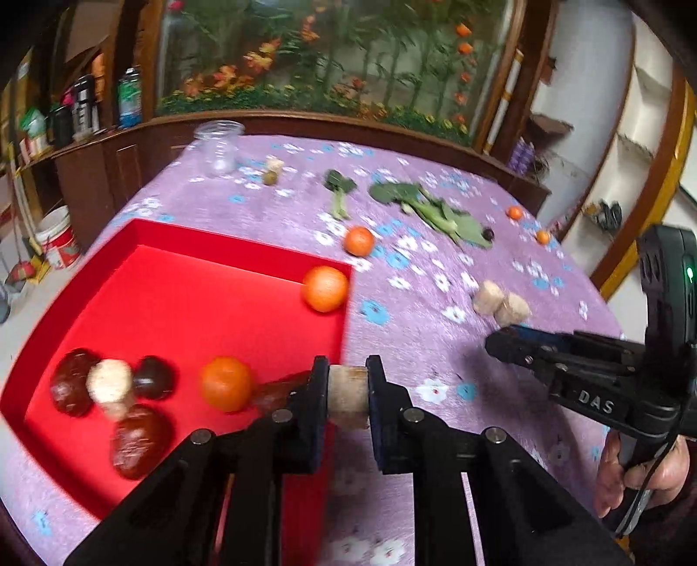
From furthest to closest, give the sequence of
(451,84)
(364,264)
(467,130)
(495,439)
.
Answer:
(467,130)
(451,84)
(364,264)
(495,439)

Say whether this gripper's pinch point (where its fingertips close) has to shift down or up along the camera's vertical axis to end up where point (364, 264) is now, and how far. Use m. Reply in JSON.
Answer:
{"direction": "up", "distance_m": 0.065}

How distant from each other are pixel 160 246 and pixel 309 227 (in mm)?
171

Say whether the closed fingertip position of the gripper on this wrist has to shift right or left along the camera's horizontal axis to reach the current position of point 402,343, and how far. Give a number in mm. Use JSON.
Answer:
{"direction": "right", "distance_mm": 45}

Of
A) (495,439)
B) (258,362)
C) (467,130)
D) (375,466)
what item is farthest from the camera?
(467,130)

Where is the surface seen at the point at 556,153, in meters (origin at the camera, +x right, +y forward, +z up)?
(1.397, 1.196, 0.937)

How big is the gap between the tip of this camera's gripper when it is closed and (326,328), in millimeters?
81

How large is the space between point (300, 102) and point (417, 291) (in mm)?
1223

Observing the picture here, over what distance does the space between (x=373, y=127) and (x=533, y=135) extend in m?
1.052

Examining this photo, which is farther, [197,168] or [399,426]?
[197,168]

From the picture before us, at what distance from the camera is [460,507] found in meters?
0.039

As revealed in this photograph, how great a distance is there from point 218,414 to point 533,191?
1851 millimetres

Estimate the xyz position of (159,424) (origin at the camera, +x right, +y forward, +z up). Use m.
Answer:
(-0.105, 0.109, -0.073)

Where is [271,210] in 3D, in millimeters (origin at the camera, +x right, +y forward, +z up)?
(-97, 319, 104)

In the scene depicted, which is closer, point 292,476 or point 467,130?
point 292,476

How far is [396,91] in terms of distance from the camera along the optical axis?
107.0cm

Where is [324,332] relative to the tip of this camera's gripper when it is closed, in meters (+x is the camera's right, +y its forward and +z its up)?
(-0.018, 0.075, 0.004)

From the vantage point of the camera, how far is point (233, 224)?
0.942 feet

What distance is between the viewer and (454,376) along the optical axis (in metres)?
0.201

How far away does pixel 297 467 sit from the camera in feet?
0.202

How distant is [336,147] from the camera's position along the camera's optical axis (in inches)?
22.92

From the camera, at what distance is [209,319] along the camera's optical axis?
0.188 m

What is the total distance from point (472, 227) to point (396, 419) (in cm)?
42.0

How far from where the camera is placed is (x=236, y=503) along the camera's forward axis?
4.0 cm

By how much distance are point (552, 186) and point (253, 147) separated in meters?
1.813

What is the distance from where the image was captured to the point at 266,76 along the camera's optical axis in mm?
895

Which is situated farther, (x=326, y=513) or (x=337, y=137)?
(x=337, y=137)
